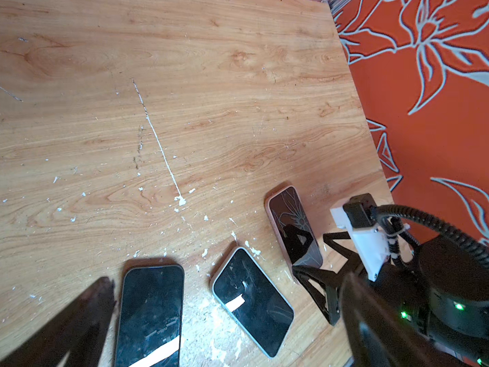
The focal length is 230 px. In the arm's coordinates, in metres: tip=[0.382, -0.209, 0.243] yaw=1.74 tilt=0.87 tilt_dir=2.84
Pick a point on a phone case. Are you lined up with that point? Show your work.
Phone case: pixel (283, 205)
Going straight down, the gripper lands at: (134, 249)
Gap right in the image ≈ 0.241 m
Gap up in the image ≈ 0.060 m
Image right, in the arm's axes = (cos(yaw), sin(yaw)) = (cos(1.74), sin(1.74)) = (-0.168, 0.986)
Image up, in the arm's axes = (-sin(yaw), cos(yaw)) = (-0.986, -0.168)
Move = gap right * image right + gap up * image up = 0.241 * (-0.168, 0.986) + 0.060 * (-0.986, -0.168) = (-0.100, 0.228) m
Target = tip + move = (0.382, -0.209) + (-0.100, 0.228) = (0.282, 0.019) m
Length of the move = sqrt((-0.100)^2 + 0.228^2) = 0.249 m
Lined up (within 0.02 m)? 0.249 >= 0.02, so no
